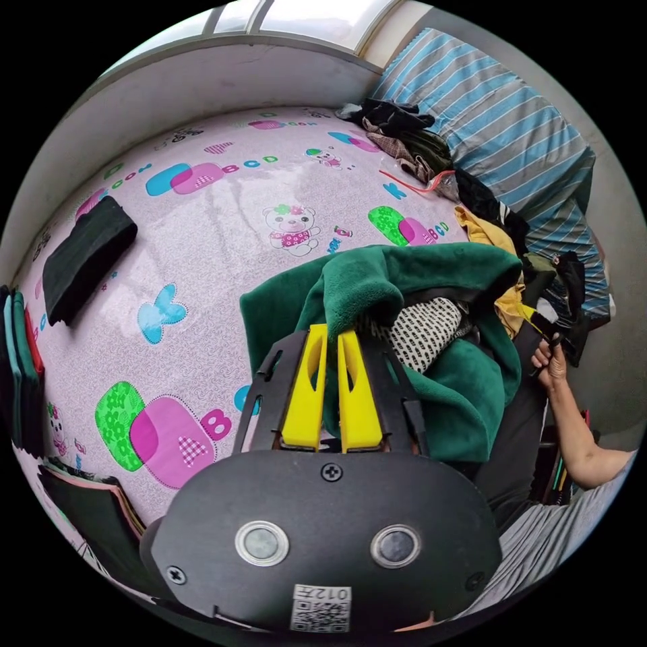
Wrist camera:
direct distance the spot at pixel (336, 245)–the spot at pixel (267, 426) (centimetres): 33.3
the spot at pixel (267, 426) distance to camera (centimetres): 6.5
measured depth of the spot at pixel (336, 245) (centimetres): 33.5
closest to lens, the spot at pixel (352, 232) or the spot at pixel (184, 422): spot at pixel (184, 422)
